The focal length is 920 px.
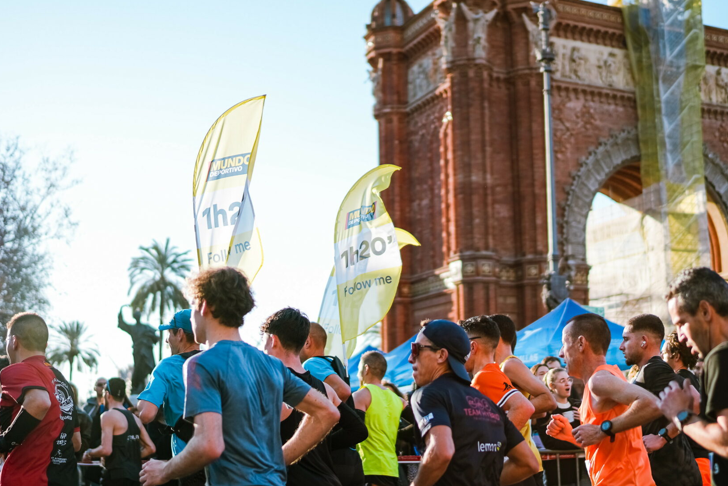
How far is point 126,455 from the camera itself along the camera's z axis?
1088 centimetres

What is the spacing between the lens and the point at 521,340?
67.2ft

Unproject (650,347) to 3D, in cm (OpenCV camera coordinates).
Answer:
(183, 67, 577)

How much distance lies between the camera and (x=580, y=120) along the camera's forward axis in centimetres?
3232

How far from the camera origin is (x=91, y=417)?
15.3 m

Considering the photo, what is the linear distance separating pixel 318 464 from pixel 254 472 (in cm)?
154

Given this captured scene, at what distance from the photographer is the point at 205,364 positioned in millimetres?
3930

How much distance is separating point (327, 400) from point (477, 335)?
211cm

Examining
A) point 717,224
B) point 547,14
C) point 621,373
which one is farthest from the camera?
point 717,224

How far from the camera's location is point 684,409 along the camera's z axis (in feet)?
11.5

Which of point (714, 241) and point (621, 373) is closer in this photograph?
point (621, 373)

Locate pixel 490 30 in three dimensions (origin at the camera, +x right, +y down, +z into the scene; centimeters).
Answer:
(429, -713, 3102)

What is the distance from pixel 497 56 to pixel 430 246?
6927mm

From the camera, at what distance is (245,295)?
4284 mm

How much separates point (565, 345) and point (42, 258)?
33.9 meters

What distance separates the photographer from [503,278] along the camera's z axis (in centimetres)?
2982

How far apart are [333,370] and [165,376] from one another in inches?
45.5

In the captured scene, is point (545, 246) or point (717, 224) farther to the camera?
point (717, 224)

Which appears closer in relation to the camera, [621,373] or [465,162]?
[621,373]

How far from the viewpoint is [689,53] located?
33.6 meters

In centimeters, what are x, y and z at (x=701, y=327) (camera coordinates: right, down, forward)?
(140, 35, 372)

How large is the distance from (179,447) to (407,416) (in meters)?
5.94

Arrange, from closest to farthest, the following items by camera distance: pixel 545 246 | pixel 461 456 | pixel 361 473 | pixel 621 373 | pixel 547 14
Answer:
pixel 461 456 → pixel 621 373 → pixel 361 473 → pixel 547 14 → pixel 545 246
